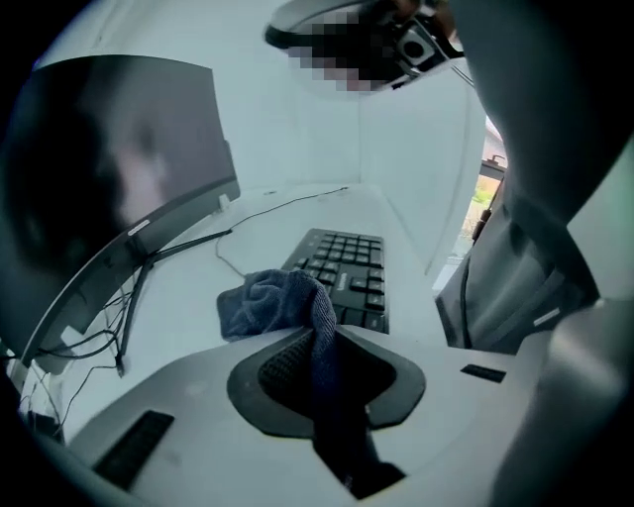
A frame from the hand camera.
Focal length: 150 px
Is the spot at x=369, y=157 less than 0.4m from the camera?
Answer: nope
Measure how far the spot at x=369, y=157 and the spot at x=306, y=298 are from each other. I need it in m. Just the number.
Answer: 0.693
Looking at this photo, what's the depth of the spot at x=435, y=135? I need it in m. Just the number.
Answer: 0.440
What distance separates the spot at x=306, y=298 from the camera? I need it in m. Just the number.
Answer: 0.112
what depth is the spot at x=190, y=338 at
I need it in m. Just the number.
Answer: 0.133
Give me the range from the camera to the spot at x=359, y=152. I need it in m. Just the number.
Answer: 0.577
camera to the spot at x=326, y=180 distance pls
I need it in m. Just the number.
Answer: 0.677
